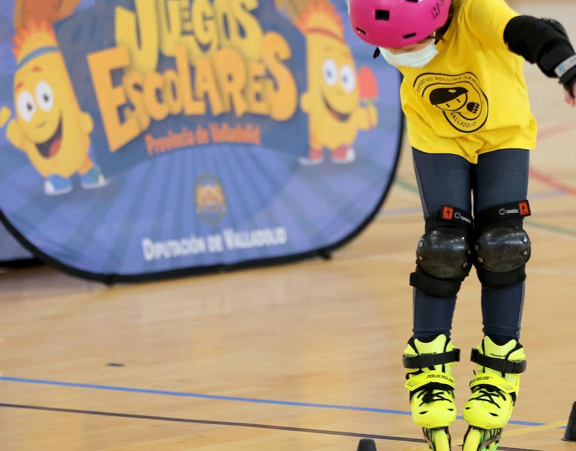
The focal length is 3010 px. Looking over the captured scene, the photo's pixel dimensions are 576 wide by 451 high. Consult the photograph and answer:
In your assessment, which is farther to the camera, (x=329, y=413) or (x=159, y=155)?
(x=159, y=155)

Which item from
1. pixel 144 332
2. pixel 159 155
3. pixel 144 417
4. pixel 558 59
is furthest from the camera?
pixel 159 155

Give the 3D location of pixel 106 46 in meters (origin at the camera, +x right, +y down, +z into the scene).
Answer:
(-0.64, -0.64, 10.66)

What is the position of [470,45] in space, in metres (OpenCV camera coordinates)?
(0.41, -0.40, 6.68)

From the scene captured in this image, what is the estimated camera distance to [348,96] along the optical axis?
38.1 ft

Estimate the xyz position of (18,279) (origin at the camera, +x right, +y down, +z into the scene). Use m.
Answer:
(-0.96, 0.19, 10.72)

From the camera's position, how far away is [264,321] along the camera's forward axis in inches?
371

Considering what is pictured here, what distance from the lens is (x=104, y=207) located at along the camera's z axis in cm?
1057

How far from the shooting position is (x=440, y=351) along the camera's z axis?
6.66 m

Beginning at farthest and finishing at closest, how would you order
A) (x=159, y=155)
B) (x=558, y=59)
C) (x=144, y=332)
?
(x=159, y=155) → (x=144, y=332) → (x=558, y=59)

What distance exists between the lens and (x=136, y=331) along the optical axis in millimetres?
9220

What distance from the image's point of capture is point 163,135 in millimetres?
10861

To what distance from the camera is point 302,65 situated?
37.5ft

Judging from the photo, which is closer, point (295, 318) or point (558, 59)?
point (558, 59)

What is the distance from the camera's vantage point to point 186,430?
712 cm

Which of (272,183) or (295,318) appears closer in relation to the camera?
(295,318)

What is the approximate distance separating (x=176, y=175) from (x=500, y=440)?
161 inches

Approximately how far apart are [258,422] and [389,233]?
191 inches

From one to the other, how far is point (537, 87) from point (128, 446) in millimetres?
14187

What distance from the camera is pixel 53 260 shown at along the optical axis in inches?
400

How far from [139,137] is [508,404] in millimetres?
4332

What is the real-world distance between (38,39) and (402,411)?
336 cm

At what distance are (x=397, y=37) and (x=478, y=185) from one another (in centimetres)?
48
